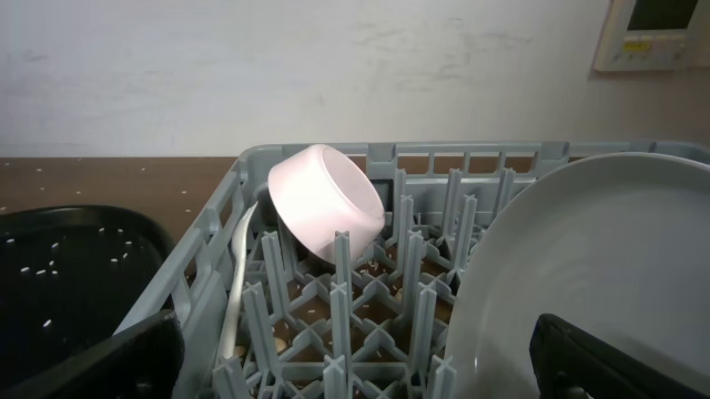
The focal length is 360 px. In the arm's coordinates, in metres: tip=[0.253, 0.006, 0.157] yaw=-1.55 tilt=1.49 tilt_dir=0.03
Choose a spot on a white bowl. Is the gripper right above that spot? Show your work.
White bowl: pixel (327, 205)
Where the gripper would land: below the picture
Offset right in the picture ≈ -0.024 m
Offset up in the picture ≈ 0.186 m
Picture right, in the arm's axes = (cos(yaw), sin(yaw)) = (cos(-1.55), sin(-1.55)) = (0.021, -1.000)
Picture up, in the arm's axes = (-sin(yaw), cos(yaw)) = (1.000, 0.021)
Move = offset right · picture right + offset up · picture up = -0.024 · (0.021, -1.000) + 0.186 · (1.000, 0.021) = (0.185, 0.028) m
New position = tip + move = (0.253, 0.006) + (0.185, 0.028) = (0.438, 0.034) m
Distance to move = √(0.185² + 0.028²) = 0.187 m
Lined up (within 0.02 m)? 0.187 ≥ 0.02, so no
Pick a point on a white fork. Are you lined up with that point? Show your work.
White fork: pixel (235, 278)
Where the gripper would land: below the picture
Offset right in the picture ≈ -0.106 m
Offset up in the picture ≈ 0.170 m
Picture right, in the arm's axes = (cos(yaw), sin(yaw)) = (cos(-1.55), sin(-1.55)) = (0.021, -1.000)
Picture up, in the arm's axes = (-sin(yaw), cos(yaw)) = (1.000, 0.021)
Move = offset right · picture right + offset up · picture up = -0.106 · (0.021, -1.000) + 0.170 · (1.000, 0.021) = (0.168, 0.110) m
New position = tip + move = (0.253, 0.006) + (0.168, 0.110) = (0.421, 0.116) m
Distance to move = √(0.168² + 0.110²) = 0.201 m
Lined up (within 0.02 m)? 0.201 ≥ 0.02, so no
